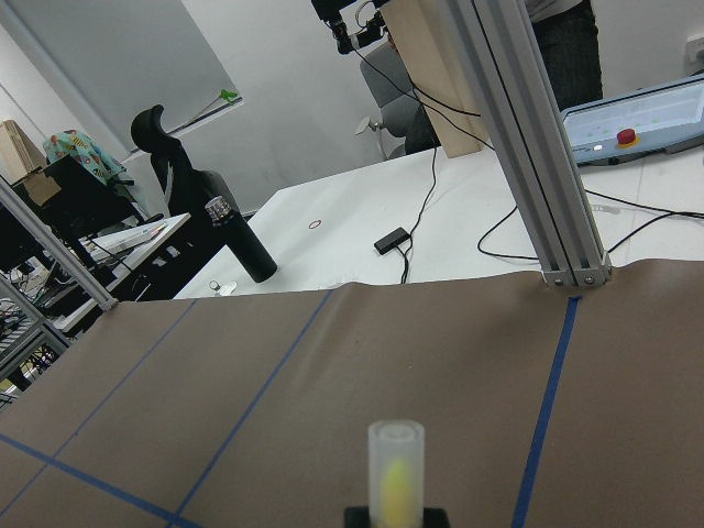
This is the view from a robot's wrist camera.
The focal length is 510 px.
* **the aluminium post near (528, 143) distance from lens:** 48 centimetres.
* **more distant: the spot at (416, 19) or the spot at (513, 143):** The spot at (416, 19).
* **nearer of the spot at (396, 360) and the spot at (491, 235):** The spot at (396, 360).
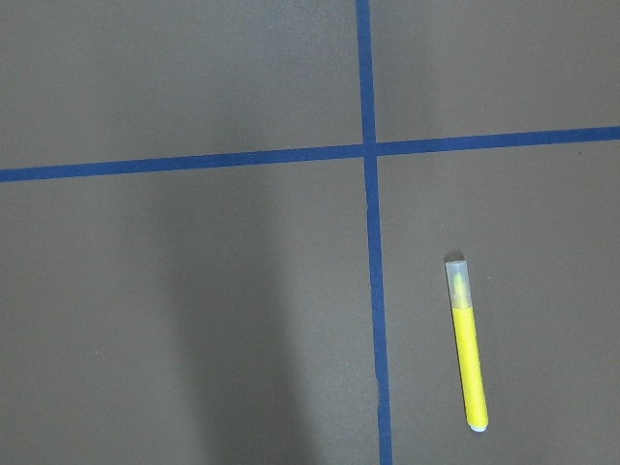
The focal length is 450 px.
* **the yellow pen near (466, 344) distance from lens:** 35 centimetres.
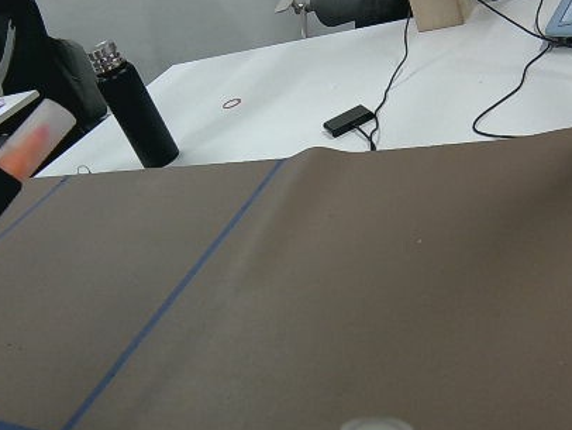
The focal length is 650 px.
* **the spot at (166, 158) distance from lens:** 118 centimetres.
